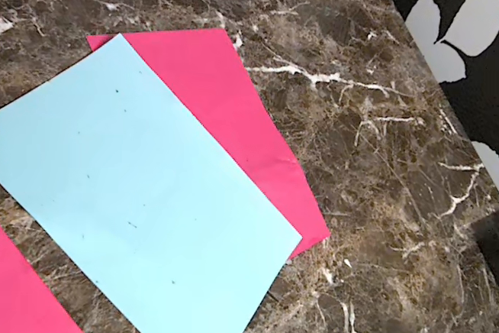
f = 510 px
* **the large pale blue paper sheet at column 99, row 150 real-world length:** 0.21 metres
